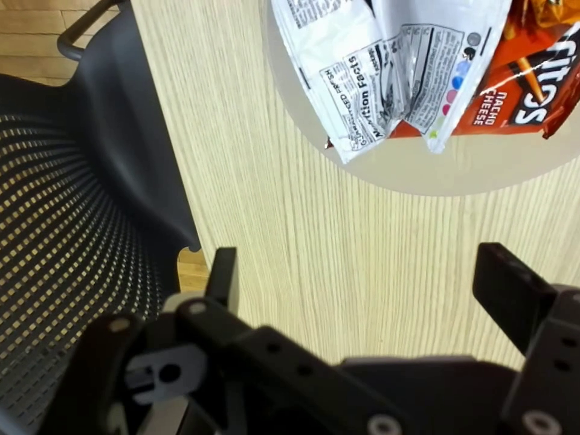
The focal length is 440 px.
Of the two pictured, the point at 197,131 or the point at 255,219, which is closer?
the point at 197,131

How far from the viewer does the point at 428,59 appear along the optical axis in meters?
0.210

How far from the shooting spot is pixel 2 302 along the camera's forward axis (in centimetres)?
53.2

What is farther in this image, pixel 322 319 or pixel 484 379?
pixel 322 319

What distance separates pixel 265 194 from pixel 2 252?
36.0 centimetres

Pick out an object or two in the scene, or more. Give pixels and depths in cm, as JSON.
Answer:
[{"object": "bowl", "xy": [463, 181], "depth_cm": 27.5}]

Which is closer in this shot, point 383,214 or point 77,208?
point 383,214

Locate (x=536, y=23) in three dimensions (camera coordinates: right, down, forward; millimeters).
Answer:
(110, -87, 200)

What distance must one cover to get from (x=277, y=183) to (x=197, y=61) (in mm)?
124

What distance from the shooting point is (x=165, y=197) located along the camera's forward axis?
2.634 feet

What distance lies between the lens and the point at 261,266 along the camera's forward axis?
465mm

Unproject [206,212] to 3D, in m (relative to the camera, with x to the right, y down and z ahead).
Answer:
(-0.084, -0.005, 0.436)

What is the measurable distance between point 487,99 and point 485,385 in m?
0.188

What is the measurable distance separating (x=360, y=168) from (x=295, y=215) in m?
0.142

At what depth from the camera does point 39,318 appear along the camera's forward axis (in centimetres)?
56.9

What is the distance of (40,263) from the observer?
57.6cm

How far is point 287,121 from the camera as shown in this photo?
14.30 inches

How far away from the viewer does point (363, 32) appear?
0.682ft
